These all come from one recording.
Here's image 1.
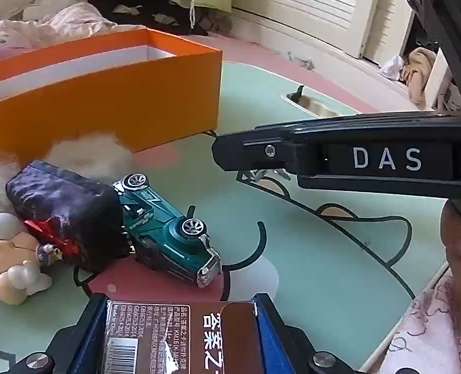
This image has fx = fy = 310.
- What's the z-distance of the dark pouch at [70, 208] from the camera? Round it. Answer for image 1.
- 11 cm
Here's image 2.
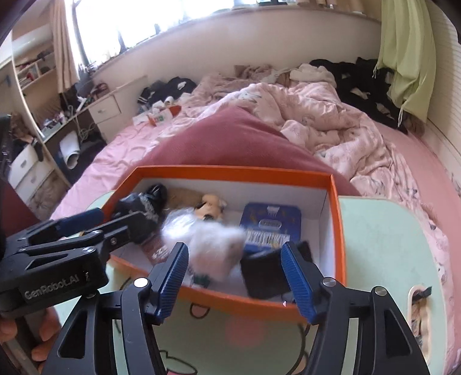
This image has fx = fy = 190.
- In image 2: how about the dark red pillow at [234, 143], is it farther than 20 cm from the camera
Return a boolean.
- true
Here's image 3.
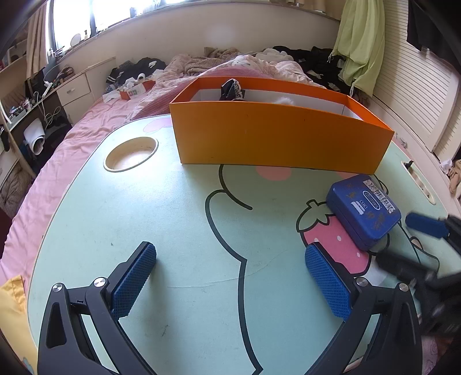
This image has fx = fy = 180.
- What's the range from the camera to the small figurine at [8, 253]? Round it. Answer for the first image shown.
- 10 cm
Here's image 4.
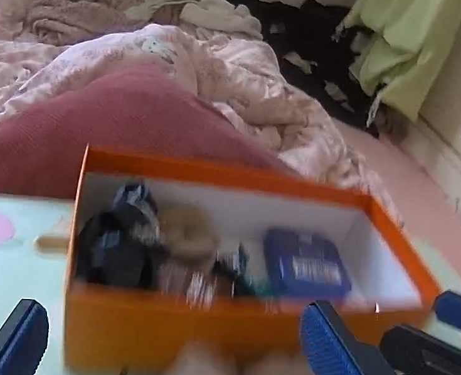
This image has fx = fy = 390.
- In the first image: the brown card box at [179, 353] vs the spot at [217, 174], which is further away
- the spot at [217, 174]
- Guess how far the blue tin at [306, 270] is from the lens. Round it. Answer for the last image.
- 28 cm
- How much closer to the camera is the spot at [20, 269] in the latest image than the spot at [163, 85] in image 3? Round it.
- 57 cm
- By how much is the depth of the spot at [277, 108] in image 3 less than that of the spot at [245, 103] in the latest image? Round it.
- 58 cm
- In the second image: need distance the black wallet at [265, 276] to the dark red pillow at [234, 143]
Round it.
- 21 cm
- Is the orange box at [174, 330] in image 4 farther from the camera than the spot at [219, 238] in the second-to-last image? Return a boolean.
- true
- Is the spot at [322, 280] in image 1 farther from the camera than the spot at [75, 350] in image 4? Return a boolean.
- false
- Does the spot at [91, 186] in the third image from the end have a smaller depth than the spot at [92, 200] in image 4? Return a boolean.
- false
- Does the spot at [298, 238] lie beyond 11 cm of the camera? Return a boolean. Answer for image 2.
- true
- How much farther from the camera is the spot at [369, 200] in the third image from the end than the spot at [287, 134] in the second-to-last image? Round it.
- 6 cm
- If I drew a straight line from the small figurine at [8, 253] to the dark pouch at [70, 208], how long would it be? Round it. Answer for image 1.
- 3 cm
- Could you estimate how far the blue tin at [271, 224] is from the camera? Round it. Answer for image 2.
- 18 cm
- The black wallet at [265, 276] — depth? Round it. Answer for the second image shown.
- 13 cm
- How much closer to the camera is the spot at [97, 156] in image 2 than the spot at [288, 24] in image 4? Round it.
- 37 cm
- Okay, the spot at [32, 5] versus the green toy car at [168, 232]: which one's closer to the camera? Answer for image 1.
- the green toy car at [168, 232]
